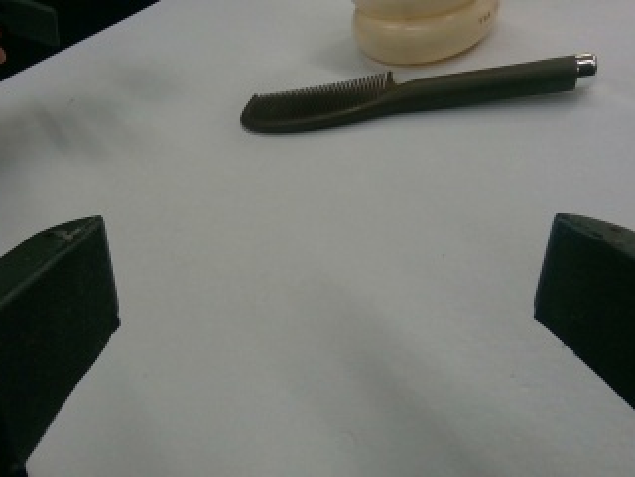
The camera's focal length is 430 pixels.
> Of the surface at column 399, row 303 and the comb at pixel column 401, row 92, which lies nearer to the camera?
The surface at column 399, row 303
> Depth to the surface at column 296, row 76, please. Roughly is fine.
34 centimetres
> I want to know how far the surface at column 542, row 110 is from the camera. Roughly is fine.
25 centimetres
